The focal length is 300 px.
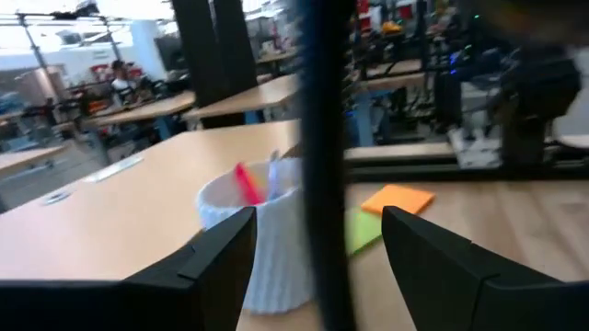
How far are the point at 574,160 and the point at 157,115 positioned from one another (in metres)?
2.546

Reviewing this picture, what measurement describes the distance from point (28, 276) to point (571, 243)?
2.473 ft

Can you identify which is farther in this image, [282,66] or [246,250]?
[282,66]

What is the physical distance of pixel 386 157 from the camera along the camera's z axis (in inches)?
22.03

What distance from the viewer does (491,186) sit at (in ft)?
1.409

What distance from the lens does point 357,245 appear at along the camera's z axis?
1.177ft

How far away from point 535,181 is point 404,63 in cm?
180.7

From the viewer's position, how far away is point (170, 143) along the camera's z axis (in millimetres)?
1240

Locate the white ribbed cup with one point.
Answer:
[262, 243]

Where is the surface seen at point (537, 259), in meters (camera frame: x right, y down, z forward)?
(0.239, 0.091, 0.292)

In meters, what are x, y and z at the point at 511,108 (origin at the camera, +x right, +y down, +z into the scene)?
(0.289, -0.079, 0.397)

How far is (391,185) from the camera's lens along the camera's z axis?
480 millimetres

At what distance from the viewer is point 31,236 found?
63.2cm

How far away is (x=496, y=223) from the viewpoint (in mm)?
353

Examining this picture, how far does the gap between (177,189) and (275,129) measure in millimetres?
488

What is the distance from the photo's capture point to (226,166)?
2.673 feet

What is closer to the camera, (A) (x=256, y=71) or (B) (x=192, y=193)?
(B) (x=192, y=193)

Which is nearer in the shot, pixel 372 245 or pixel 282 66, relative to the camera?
pixel 372 245

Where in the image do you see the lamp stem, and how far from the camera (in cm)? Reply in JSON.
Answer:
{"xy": [322, 165], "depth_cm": 9.8}
